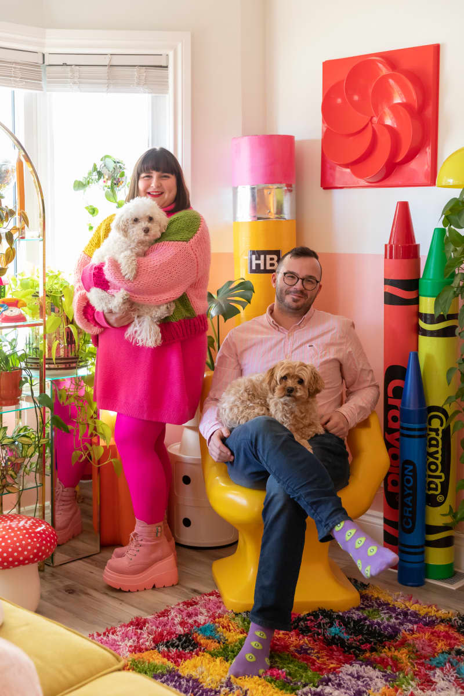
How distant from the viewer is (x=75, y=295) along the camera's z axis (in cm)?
263

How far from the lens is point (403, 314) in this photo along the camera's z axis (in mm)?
2738

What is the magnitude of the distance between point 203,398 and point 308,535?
25.3 inches

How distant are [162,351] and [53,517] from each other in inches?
32.9

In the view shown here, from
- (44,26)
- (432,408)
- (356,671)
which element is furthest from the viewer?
(44,26)

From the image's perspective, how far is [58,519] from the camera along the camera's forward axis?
2.97m

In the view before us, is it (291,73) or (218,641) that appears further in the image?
(291,73)

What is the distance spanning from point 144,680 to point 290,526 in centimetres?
89

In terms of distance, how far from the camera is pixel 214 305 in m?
2.99

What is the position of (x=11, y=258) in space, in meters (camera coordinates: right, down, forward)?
(-0.81, -0.33, 2.63)

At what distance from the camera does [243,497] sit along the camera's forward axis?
239cm

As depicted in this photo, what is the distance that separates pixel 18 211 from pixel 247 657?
1863mm

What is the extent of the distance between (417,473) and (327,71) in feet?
5.69

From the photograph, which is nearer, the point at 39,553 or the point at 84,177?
the point at 39,553

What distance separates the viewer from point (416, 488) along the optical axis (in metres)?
2.66

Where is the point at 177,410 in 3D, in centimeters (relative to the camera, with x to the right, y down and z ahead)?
(-20, 22, 258)

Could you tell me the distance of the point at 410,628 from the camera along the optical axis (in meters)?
2.30

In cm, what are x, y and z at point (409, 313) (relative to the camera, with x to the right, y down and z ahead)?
(68, -13, 274)

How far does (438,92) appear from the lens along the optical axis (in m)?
2.76

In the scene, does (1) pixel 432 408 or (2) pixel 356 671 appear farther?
(1) pixel 432 408

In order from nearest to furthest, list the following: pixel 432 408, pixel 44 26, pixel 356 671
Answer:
pixel 356 671 → pixel 432 408 → pixel 44 26

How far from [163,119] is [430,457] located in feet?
6.49

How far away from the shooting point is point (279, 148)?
3.11 metres
